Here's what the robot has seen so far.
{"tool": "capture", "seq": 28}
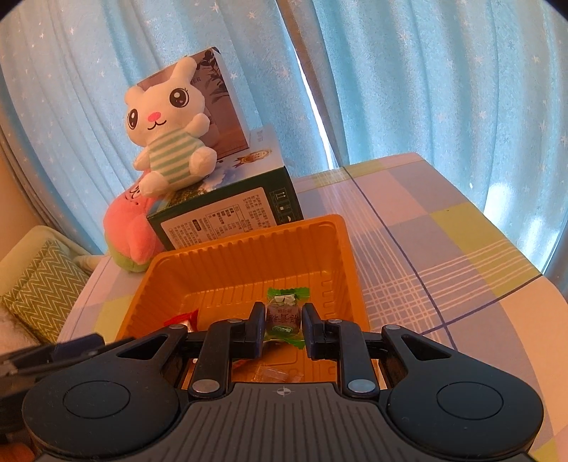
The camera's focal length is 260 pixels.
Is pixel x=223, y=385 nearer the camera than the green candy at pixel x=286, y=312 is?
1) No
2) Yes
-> 2)
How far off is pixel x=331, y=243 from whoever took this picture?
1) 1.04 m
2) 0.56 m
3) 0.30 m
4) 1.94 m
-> 3)
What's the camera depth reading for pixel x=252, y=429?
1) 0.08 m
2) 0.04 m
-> 2)
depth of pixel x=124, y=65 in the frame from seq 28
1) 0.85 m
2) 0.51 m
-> 2)
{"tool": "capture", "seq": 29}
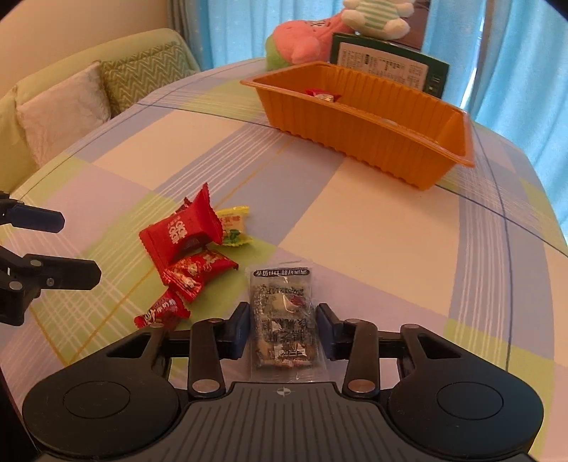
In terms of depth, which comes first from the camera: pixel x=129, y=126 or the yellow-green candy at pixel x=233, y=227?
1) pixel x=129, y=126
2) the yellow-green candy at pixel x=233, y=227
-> 2)
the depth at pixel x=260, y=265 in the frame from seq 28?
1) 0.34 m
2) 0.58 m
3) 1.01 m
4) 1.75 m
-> 1)
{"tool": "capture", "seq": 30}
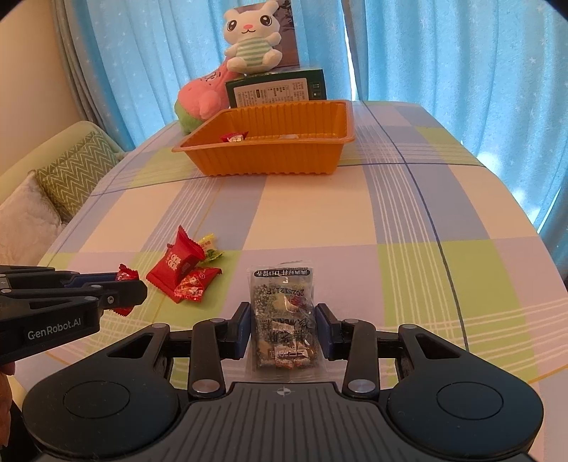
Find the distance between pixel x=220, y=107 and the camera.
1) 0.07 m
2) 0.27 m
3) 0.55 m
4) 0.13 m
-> 3)
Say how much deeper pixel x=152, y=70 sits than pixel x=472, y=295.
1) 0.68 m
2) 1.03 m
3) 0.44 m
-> 1)
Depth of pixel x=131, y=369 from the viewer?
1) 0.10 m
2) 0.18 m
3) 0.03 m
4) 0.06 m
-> 4)
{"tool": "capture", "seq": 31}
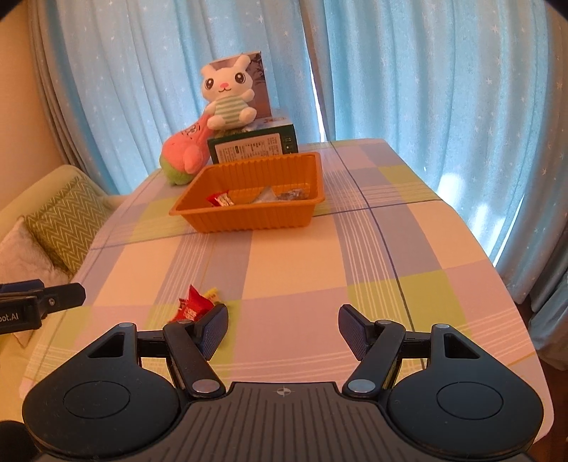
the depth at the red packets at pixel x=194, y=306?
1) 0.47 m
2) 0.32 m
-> 2)
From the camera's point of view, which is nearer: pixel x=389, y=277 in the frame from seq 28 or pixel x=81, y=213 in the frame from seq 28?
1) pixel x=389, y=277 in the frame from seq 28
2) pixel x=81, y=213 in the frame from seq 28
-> 1)
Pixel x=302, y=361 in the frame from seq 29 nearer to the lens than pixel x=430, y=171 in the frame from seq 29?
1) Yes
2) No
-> 1)
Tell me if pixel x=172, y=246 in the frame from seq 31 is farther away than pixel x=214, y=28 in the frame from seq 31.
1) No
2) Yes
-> 1)
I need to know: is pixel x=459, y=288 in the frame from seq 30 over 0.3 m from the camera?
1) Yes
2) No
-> 2)
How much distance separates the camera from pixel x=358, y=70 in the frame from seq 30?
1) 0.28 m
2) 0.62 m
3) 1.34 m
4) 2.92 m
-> 2)
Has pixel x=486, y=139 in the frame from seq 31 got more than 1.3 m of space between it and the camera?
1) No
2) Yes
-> 1)
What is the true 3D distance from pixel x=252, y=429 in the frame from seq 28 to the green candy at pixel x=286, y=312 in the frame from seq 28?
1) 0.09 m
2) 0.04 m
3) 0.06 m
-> 1)
